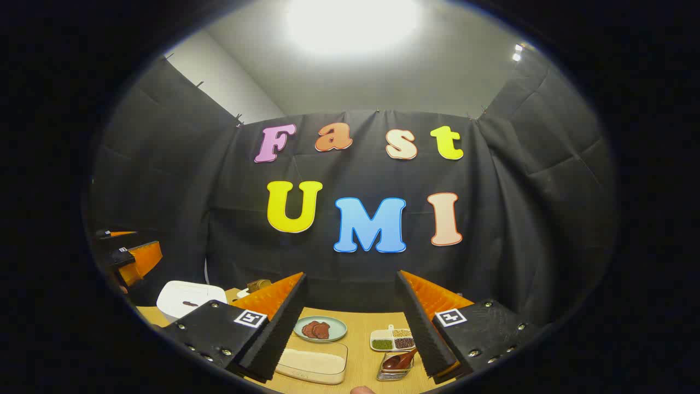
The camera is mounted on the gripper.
Point (x=348, y=120) has a depth from the camera of 106 cm.
The range offset of point (x=327, y=100) beyond point (x=386, y=288) is 151 cm.
Point (x=419, y=201) is at a depth of 85 cm.
From where the picture was taken, point (x=325, y=160) is about 95 cm away.
The camera depth at point (x=327, y=135) is 101 cm.
Point (x=275, y=173) has a depth from the camera of 93 cm.
